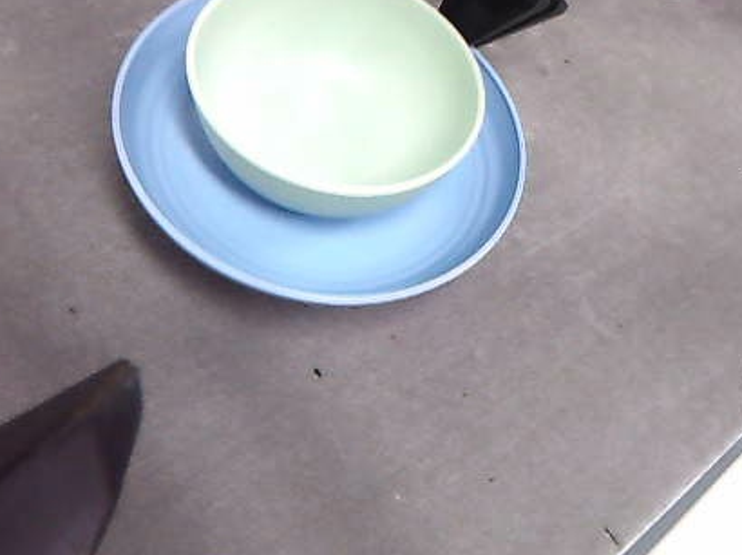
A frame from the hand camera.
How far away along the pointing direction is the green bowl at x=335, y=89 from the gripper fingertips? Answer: Something like 35.5 centimeters.
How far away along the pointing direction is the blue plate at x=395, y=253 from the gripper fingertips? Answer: Something like 28.4 centimeters.
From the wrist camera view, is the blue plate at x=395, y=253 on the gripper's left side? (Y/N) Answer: Y
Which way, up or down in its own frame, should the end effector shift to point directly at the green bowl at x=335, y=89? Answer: In the gripper's frame, the vertical direction toward the green bowl at x=335, y=89 is down.
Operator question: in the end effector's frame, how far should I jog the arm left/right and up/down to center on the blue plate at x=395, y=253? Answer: It's 2.9 centimeters left and 11.5 centimeters down in the gripper's frame.
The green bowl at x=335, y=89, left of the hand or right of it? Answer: Left!
